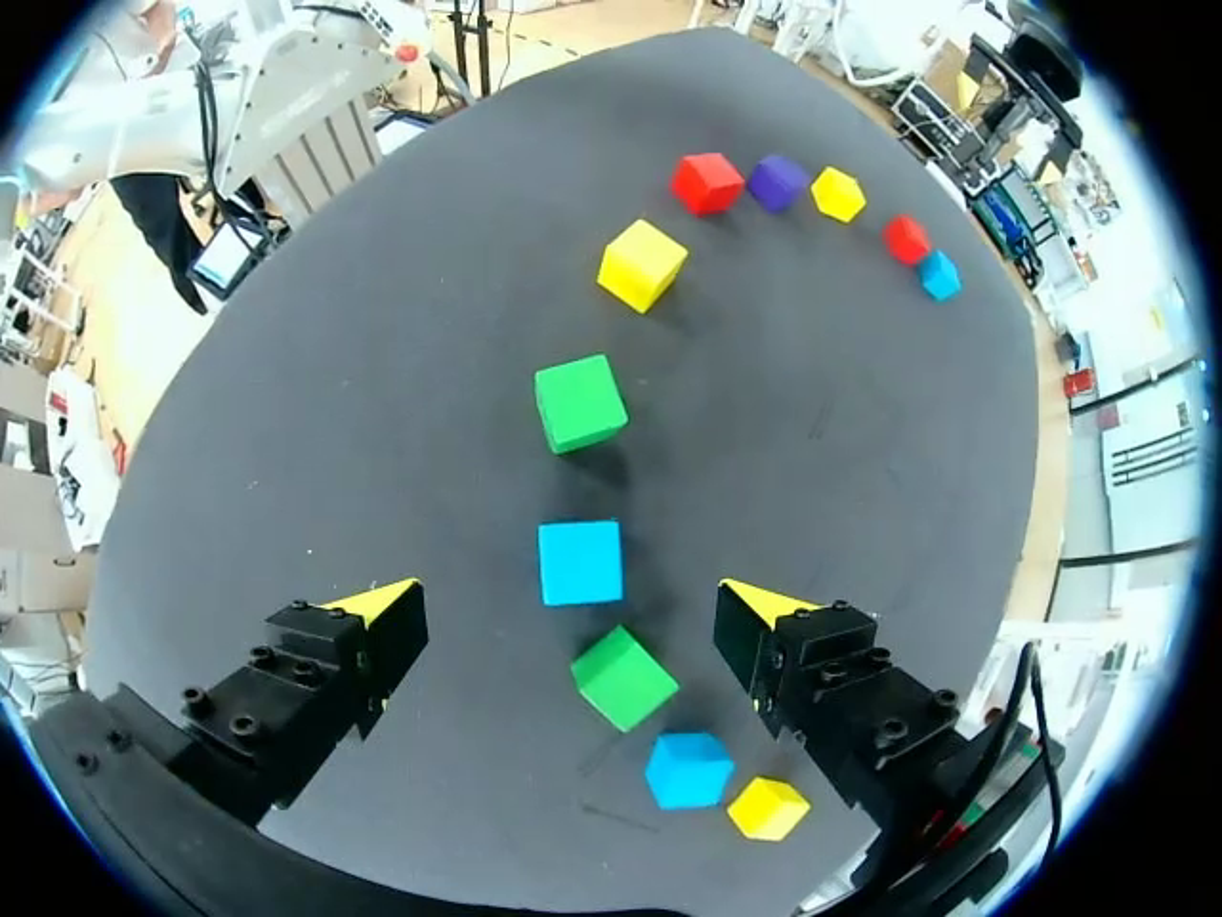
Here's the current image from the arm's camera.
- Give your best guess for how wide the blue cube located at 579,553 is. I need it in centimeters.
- 3.0 centimeters
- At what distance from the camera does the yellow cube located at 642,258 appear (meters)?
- 0.173 meters
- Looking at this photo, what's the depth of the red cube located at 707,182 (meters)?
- 0.192 meters
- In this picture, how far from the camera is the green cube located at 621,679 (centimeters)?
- 13.7 centimeters
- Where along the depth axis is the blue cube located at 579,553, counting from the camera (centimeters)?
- 14.5 centimeters
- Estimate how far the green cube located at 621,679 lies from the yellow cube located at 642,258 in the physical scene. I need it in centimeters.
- 18.1 centimeters
